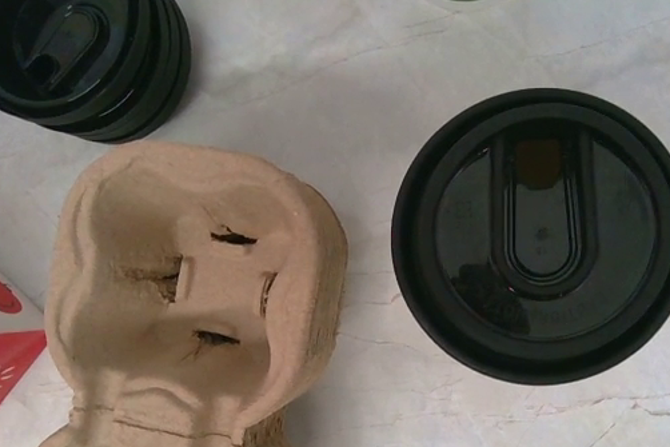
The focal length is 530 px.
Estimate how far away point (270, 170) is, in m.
0.188
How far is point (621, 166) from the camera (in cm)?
14.3
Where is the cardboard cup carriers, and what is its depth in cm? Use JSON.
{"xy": [186, 368], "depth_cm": 20.7}
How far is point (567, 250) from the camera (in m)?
0.148
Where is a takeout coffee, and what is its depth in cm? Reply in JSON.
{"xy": [542, 235], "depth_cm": 14.9}
